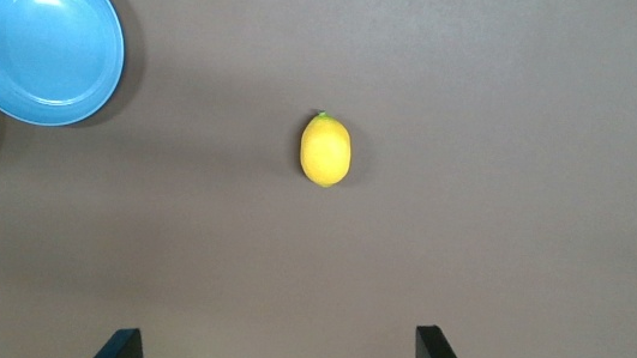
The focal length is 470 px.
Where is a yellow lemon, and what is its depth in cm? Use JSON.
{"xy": [326, 150], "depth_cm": 52.7}
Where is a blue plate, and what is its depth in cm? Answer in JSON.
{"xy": [38, 38], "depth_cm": 55.1}
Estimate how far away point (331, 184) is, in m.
0.56
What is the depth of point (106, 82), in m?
0.56
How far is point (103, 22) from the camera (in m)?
0.54
